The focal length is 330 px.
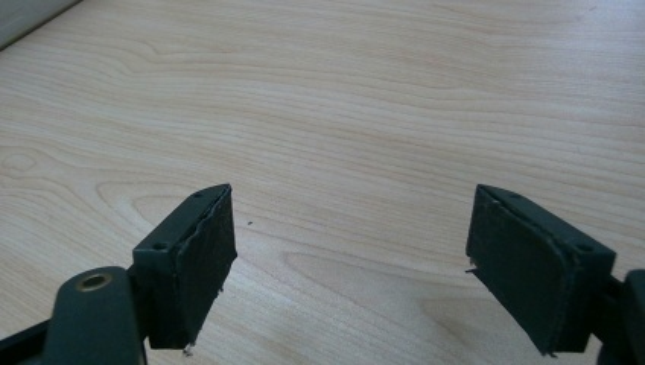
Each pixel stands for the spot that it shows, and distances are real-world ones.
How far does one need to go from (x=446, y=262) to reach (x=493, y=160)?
0.06 meters

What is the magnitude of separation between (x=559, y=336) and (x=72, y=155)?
241mm

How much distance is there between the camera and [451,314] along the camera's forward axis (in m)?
0.12

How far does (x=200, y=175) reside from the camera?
0.17 meters

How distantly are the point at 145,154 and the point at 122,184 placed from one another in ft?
0.07

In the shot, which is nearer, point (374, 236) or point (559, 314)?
point (559, 314)

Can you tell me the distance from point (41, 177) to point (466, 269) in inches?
9.02

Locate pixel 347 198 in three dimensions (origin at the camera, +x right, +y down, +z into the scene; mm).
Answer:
(12, 8, 155)

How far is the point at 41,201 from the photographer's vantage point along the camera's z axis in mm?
178

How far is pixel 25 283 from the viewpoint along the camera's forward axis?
0.487ft

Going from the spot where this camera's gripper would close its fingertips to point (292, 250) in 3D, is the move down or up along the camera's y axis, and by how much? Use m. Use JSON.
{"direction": "down", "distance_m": 0.023}

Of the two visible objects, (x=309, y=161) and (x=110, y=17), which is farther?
(x=110, y=17)

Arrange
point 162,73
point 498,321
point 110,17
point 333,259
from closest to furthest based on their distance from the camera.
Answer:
point 498,321 < point 333,259 < point 162,73 < point 110,17

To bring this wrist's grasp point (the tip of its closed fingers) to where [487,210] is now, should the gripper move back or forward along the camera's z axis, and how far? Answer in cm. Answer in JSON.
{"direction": "back", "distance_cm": 2.3}

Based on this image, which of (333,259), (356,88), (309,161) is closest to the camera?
(333,259)

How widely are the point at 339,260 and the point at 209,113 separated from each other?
12.7 cm

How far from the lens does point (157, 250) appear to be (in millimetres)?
63

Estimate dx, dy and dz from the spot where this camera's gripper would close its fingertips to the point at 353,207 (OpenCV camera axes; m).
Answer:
(0.006, 0.005, 0.040)

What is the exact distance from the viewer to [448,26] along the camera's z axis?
231 mm

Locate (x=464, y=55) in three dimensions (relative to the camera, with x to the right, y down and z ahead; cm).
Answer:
(9.1, -8.1, 20.9)

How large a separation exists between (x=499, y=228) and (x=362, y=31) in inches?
7.80

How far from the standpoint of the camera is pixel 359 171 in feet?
0.54

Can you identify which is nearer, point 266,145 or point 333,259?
point 333,259

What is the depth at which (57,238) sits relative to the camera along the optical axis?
0.531ft

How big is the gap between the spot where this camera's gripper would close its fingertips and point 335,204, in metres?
0.04

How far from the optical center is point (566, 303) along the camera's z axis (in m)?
0.07

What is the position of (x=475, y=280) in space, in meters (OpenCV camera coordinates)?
(0.059, 0.038, 0.126)
